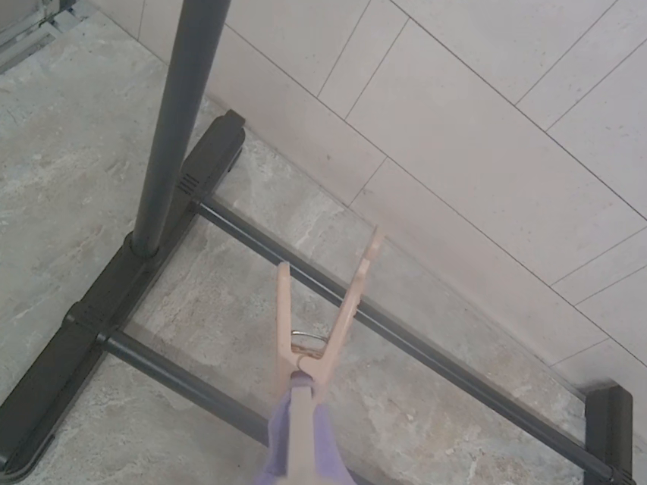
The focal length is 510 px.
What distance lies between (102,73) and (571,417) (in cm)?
63.0

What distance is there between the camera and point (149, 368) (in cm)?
37.9

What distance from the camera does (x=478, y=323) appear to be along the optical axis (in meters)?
0.59

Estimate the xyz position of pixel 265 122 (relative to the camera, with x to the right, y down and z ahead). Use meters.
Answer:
(-0.070, -0.128, 0.614)

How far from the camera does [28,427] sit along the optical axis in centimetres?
31.7

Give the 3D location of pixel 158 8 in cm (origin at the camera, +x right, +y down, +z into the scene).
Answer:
(-18.3, -23.6, 58.4)

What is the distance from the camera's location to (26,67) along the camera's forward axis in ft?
1.62

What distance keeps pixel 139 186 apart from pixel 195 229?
0.205ft

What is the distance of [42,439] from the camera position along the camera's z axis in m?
0.33

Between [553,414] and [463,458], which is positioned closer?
[463,458]

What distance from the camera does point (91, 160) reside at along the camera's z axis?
0.47 meters

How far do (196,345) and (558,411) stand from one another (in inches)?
16.90

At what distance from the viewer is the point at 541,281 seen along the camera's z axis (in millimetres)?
600

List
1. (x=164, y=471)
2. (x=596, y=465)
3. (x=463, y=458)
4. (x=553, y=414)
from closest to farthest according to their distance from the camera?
(x=164, y=471) < (x=463, y=458) < (x=596, y=465) < (x=553, y=414)

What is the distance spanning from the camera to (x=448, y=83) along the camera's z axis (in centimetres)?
53.1

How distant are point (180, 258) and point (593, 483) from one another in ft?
1.64

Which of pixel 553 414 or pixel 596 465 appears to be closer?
pixel 596 465

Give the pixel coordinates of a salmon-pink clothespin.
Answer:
(285, 325)
